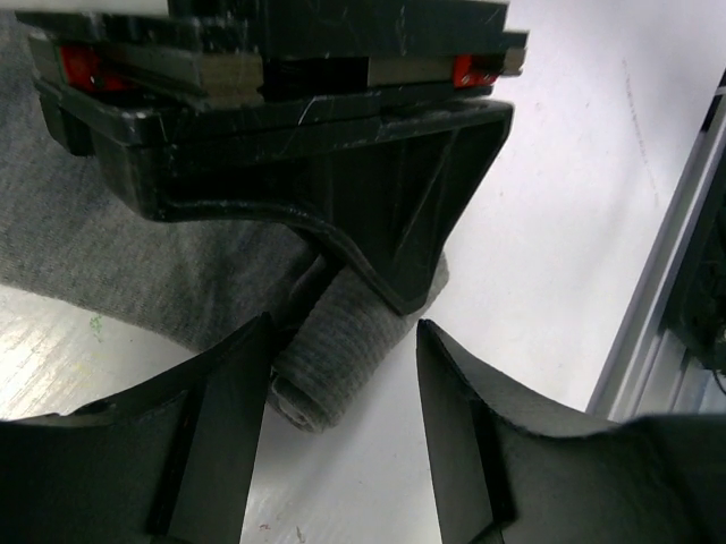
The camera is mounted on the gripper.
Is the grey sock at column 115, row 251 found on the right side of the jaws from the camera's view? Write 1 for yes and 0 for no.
0
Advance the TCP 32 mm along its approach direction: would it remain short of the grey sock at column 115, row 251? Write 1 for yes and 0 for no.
0
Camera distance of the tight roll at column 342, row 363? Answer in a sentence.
The tight roll at column 342, row 363 has a depth from the camera of 146 mm.
